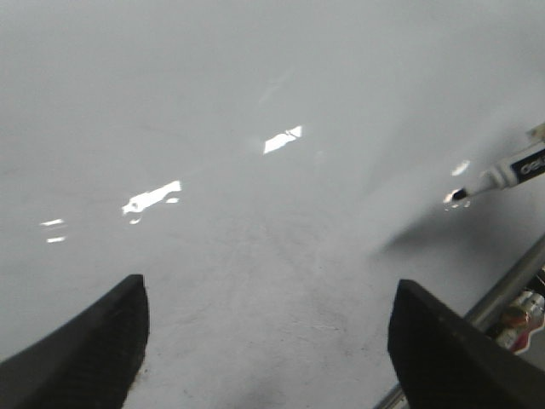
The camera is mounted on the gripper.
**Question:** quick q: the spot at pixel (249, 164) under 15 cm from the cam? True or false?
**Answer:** false

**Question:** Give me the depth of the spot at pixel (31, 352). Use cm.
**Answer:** 7.5 cm

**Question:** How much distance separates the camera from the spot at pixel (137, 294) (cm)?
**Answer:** 10.0 cm

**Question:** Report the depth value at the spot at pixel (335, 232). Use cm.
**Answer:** 23.9 cm

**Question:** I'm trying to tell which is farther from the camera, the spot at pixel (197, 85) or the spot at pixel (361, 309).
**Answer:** the spot at pixel (361, 309)

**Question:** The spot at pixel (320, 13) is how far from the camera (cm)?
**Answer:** 23.4 cm

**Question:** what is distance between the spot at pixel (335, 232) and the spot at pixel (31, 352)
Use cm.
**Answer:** 18.1 cm

